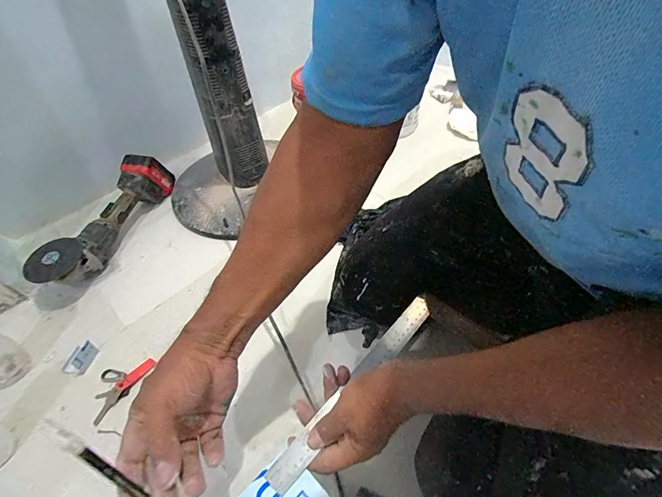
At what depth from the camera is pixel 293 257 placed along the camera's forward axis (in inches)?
14.13

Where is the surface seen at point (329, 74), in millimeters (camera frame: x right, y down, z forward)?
(-1, -141, 292)

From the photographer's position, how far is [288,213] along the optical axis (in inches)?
13.64

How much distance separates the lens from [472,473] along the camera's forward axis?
0.365 m

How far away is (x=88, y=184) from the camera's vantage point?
948 millimetres

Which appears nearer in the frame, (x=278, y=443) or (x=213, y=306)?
(x=213, y=306)

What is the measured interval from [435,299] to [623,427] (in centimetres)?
25.6

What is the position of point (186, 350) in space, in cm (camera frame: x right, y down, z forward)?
(-13.8, 9.8, 34.4)

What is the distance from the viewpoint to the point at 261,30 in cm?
105.4

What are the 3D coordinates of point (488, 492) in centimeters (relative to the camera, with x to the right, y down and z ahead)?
(15.2, 23.6, 34.7)

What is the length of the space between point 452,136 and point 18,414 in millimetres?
1097

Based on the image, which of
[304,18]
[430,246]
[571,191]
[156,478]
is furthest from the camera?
[304,18]

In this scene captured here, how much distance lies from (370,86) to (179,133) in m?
1.079

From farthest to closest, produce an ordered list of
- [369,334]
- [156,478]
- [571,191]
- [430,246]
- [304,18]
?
[304,18] → [369,334] → [430,246] → [156,478] → [571,191]

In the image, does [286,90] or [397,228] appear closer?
[397,228]

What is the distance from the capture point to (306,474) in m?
0.381

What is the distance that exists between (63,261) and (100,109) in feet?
1.440

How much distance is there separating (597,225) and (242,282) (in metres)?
0.290

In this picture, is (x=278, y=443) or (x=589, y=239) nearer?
(x=589, y=239)

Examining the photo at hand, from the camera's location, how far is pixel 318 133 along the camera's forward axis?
1.083 ft

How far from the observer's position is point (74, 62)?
31.74 inches

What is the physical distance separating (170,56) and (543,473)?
1.235 meters

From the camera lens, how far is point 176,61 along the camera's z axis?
42.38 inches
